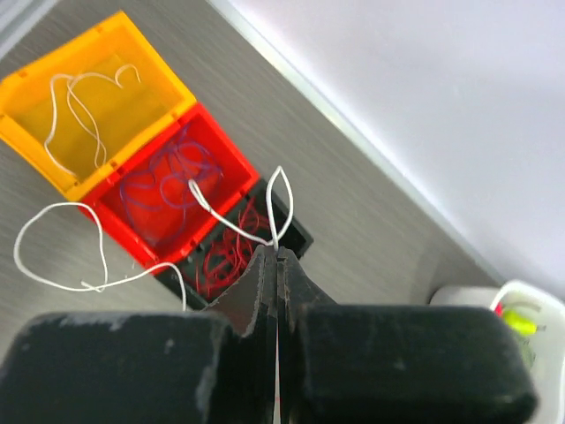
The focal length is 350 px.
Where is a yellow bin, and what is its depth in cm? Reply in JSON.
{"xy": [132, 110], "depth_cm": 44.6}
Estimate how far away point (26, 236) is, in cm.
38.8
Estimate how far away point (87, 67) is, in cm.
40.5
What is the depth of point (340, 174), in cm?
62.2
